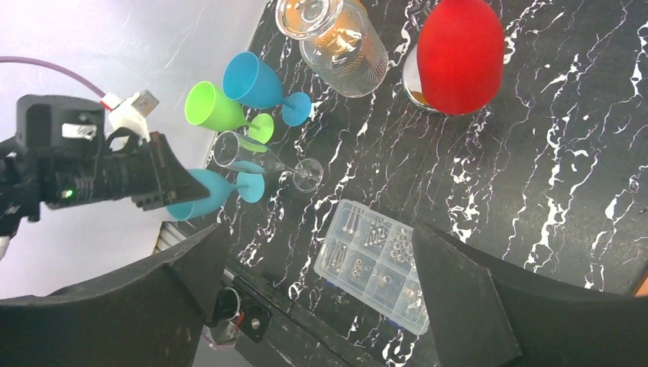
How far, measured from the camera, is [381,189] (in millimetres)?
567

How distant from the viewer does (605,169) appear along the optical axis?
16.24 inches

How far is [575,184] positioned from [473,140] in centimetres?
14.3

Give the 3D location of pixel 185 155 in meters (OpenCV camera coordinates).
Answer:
(-0.357, -0.080, 0.846)

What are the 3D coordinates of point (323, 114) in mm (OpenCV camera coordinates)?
(-2, -143, 656)

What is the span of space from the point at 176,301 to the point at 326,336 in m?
0.538

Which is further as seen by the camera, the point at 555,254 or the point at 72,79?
the point at 72,79

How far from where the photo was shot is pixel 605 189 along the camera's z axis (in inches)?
16.11

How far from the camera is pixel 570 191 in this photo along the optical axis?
16.83 inches

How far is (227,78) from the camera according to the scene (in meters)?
0.577

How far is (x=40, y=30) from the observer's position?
21.80 inches

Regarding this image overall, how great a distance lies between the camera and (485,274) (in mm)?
84

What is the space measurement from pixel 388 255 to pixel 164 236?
629 millimetres

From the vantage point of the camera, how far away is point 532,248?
1.443 feet

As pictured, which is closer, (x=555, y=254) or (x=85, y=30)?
(x=555, y=254)

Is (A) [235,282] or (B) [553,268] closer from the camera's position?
(B) [553,268]

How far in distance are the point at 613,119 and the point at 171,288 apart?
0.534 metres
